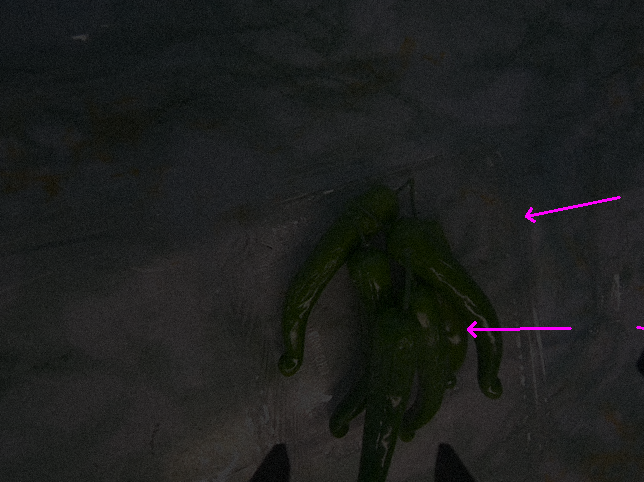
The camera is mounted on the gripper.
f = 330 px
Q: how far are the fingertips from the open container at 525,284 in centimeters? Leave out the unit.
18.3

